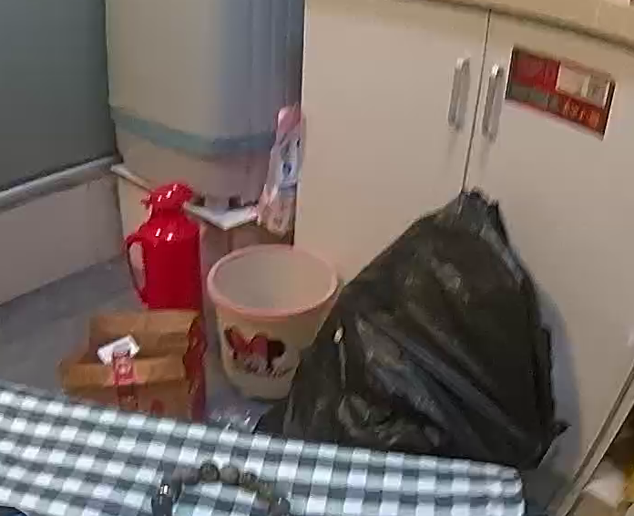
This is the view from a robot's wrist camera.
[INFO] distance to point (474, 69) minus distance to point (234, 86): -27.4cm
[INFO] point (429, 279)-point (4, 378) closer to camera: point (429, 279)
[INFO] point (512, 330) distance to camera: 68.7cm
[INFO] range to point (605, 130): 63.8cm
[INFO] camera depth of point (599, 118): 63.9cm
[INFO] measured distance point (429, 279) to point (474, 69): 30.6cm
